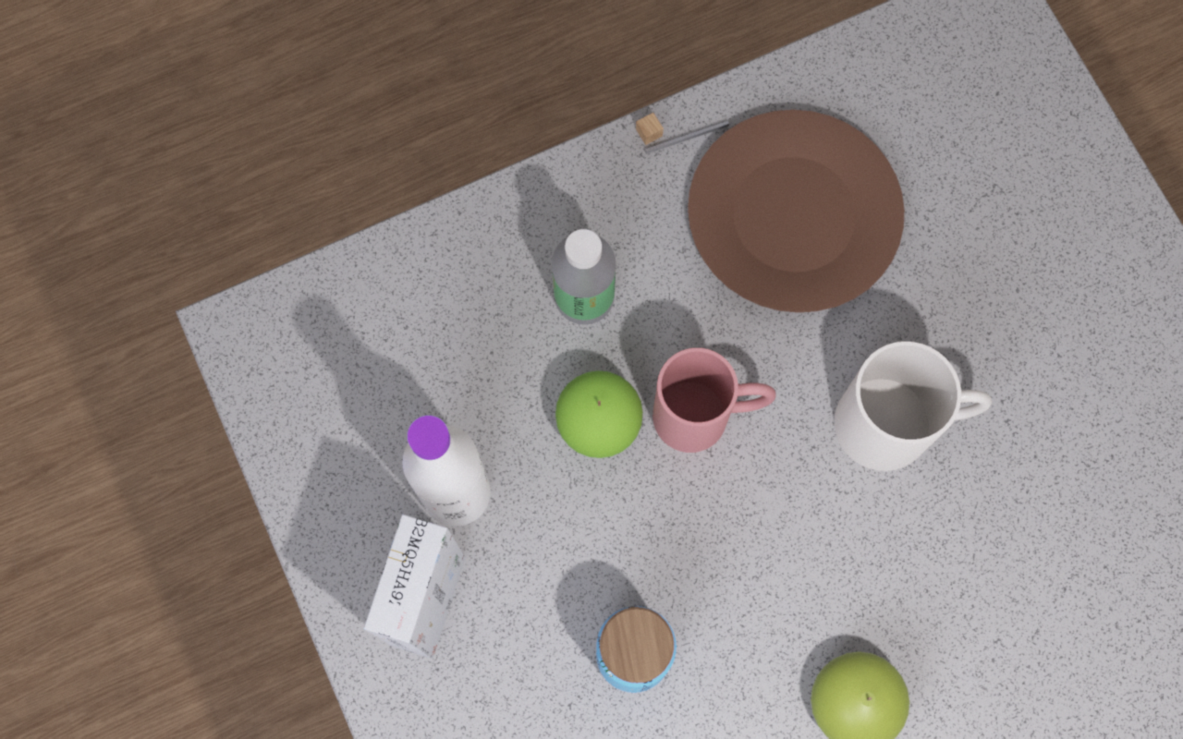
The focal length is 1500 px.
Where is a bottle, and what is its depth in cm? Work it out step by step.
Location: (445, 471)
Edges: (412, 486), (478, 453)
Apparent span = sqrt((478 - 412)**2 + (486 - 453)**2) = 74 px
True span ~ 5.7 cm
Distance from the camera = focal length * true span / apparent span = 1500 * 5.7 / 74 = 115.5 cm
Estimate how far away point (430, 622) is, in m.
1.20
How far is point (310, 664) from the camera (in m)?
2.08
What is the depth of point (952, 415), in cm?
121.8
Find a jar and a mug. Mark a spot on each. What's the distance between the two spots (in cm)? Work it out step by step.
Jar: at (635, 648), depth ~ 116.8 cm
Mug: at (901, 405), depth ~ 133.1 cm
Gap across the image ~ 30.4 cm
Depth gap = 133.1 - 116.8 = 16.3 cm
Distance = sqrt(gap across the image**2 + depth gap**2) = sqrt(30.4**2 + 16.3**2) = 34.5 cm
